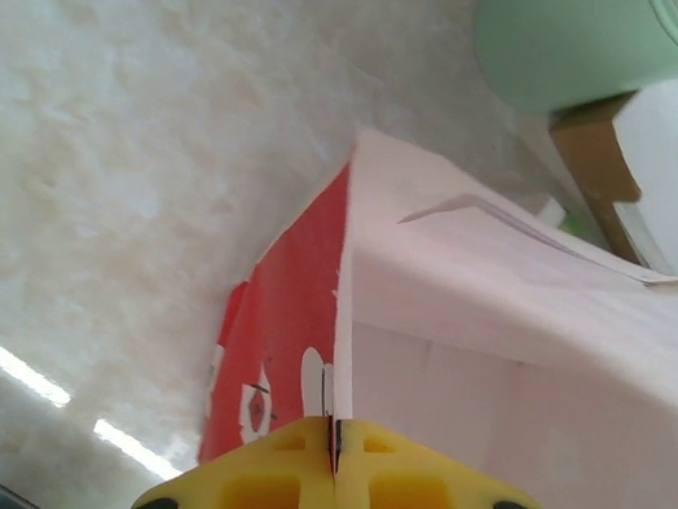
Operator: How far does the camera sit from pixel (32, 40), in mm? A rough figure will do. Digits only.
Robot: 276
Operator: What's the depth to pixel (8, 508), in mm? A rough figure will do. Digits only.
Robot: 289
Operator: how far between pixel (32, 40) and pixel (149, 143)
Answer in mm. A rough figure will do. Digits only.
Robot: 80
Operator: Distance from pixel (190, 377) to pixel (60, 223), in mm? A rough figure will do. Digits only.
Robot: 119
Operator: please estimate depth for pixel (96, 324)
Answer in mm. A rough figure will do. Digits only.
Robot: 296
